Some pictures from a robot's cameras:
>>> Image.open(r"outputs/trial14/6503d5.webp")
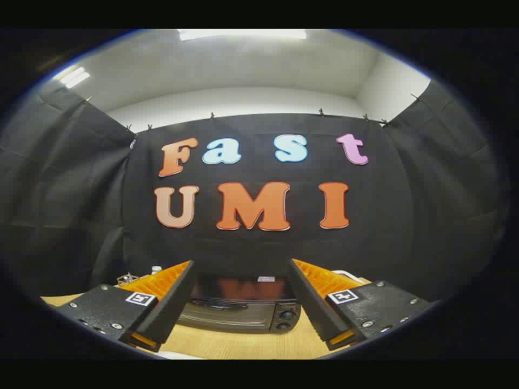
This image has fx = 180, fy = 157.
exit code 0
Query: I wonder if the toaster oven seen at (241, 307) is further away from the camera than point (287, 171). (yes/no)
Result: no
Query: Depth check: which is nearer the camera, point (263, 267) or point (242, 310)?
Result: point (242, 310)
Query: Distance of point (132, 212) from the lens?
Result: 85.7 cm
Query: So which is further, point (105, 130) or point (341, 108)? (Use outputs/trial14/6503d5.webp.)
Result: point (341, 108)
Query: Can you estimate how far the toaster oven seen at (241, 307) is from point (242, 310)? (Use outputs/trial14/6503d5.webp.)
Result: 0.7 cm
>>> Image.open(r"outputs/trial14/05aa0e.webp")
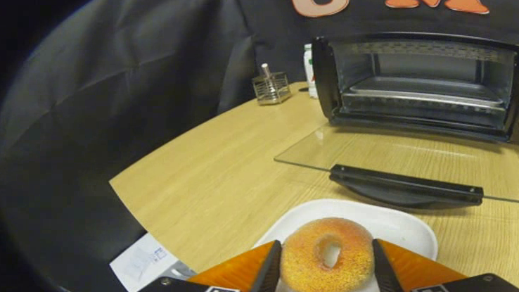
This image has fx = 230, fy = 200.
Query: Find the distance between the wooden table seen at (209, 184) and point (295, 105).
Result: 33.3 cm
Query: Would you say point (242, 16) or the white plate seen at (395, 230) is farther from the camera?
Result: point (242, 16)
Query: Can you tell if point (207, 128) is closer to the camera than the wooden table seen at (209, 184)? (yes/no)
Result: no
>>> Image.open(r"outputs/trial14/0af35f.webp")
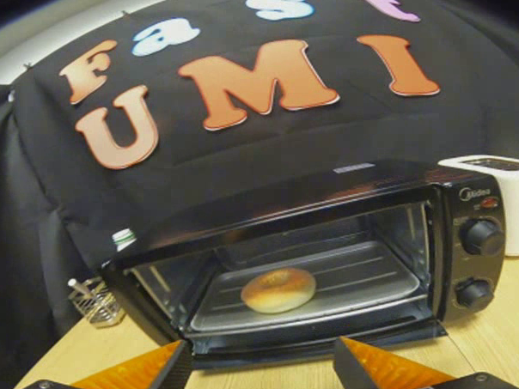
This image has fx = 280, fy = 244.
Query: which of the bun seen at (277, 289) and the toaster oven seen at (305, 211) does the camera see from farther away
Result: the bun
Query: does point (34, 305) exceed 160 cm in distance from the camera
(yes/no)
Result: no
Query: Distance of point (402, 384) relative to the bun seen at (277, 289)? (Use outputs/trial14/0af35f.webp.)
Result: 18.3 cm
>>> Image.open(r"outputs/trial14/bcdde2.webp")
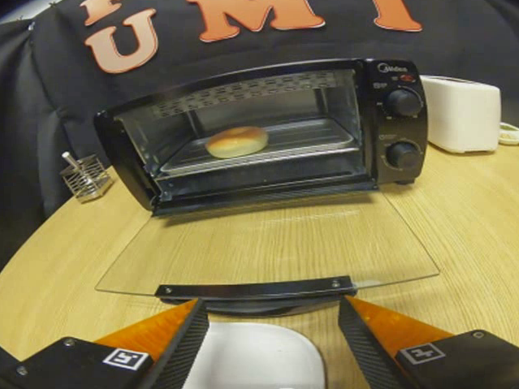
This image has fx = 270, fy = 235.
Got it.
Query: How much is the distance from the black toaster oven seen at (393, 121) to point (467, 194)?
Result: 14.3 cm
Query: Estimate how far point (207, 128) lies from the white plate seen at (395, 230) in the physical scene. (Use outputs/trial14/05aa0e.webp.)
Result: 51.7 cm
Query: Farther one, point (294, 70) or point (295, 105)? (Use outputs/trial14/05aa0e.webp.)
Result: point (294, 70)
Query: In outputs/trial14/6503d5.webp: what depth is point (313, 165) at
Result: 86.9 cm
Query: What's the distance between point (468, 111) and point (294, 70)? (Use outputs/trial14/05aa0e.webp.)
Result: 86.4 cm
